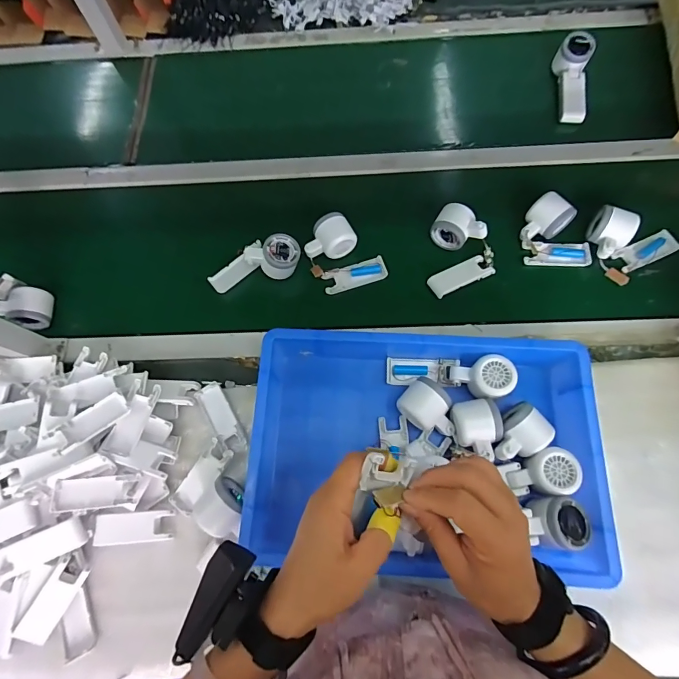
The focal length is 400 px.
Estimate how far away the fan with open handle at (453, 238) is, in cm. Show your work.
Opposite edges: (450, 203), (450, 293)
Actual span ~ 14.4 cm
Apparent span = 293 - 203 = 90 px
Distance from the camera = focal length * actual span / apparent span = 400 * 14.4 / 90 = 64.0 cm
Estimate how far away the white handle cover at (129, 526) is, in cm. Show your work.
Opposite edges: (93, 531), (175, 526)
Actual span ~ 11.0 cm
Apparent span = sqrt((175 - 93)**2 + (531 - 526)**2) = 82 px
Distance from the camera = focal length * actual span / apparent span = 400 * 11.0 / 82 = 53.7 cm
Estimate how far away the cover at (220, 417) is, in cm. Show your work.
Opposite edges: (204, 386), (240, 451)
Actual span ~ 10.9 cm
Apparent span = sqrt((240 - 204)**2 + (451 - 386)**2) = 74 px
Distance from the camera = focal length * actual span / apparent span = 400 * 10.9 / 74 = 58.9 cm
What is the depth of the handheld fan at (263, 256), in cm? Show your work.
Opposite edges: (208, 282), (300, 248)
Actual span ~ 16.2 cm
Apparent span = sqrt((300 - 208)**2 + (282 - 248)**2) = 98 px
Distance from the camera = focal length * actual span / apparent span = 400 * 16.2 / 98 = 66.1 cm
